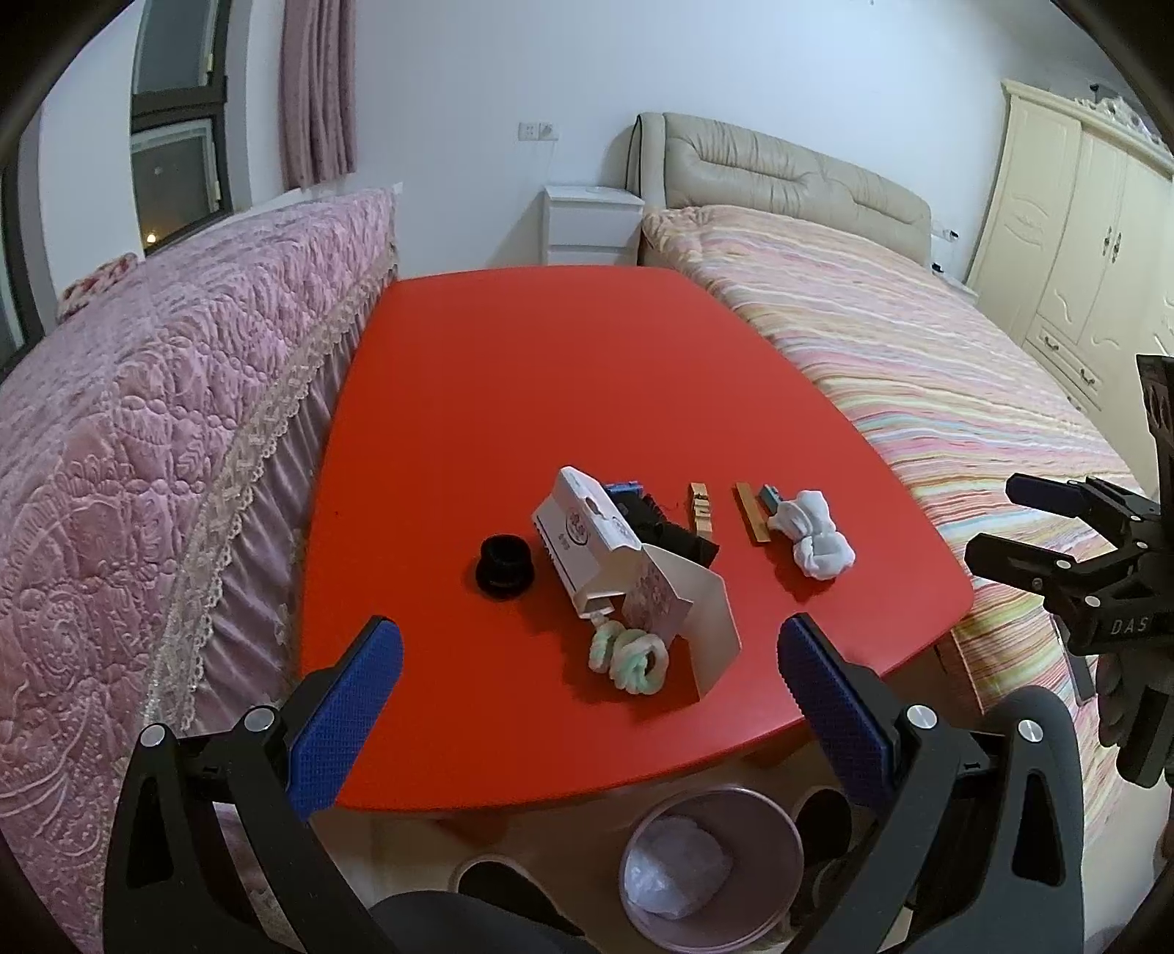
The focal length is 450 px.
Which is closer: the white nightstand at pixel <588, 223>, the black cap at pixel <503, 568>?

The black cap.

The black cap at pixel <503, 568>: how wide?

Around 3 cm.

